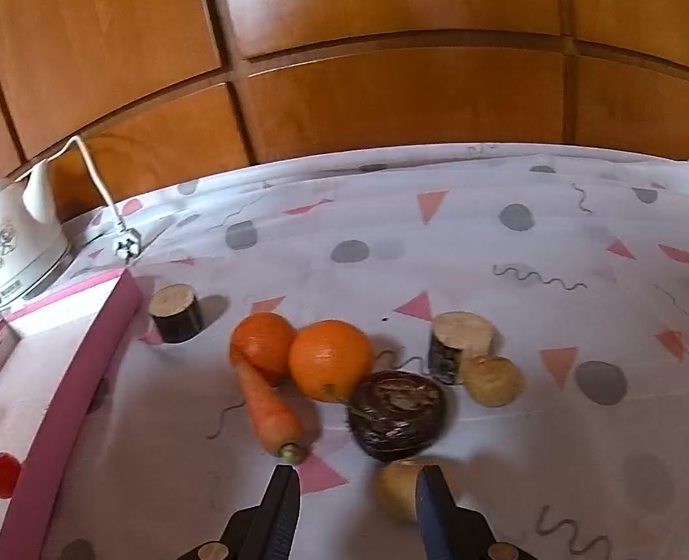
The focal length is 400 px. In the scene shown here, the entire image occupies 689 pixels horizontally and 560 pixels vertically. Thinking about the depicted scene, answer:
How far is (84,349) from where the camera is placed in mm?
220

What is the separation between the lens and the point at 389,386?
6.72 inches

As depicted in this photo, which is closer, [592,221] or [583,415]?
[583,415]

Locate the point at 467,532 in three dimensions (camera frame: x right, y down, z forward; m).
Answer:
(0.027, 0.055, 0.073)

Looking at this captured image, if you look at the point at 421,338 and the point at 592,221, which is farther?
the point at 592,221

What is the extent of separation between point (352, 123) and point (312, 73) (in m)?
0.08

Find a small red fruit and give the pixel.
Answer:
(2, 472)

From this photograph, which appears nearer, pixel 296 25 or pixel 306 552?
pixel 306 552

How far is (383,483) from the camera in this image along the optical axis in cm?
13.7

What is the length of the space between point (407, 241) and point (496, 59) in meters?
0.27

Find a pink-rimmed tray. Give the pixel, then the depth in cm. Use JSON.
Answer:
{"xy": [59, 436], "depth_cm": 17.4}

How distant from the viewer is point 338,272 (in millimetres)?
295

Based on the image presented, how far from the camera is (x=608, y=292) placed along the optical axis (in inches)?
9.18

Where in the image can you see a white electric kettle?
(8,246)

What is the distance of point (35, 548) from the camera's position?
0.12 metres

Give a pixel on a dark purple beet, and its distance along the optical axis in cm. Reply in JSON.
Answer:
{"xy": [397, 413], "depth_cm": 15.8}

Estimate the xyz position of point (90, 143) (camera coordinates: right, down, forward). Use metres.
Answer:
(-0.355, -0.215, 0.470)

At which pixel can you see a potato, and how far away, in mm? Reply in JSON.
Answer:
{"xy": [397, 489], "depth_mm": 131}

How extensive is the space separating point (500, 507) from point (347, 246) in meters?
0.23

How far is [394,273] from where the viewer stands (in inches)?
11.20

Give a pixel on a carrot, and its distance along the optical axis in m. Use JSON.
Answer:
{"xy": [270, 409], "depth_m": 0.171}

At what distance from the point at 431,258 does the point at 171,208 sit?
1.135ft

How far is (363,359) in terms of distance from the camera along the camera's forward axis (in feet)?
0.60
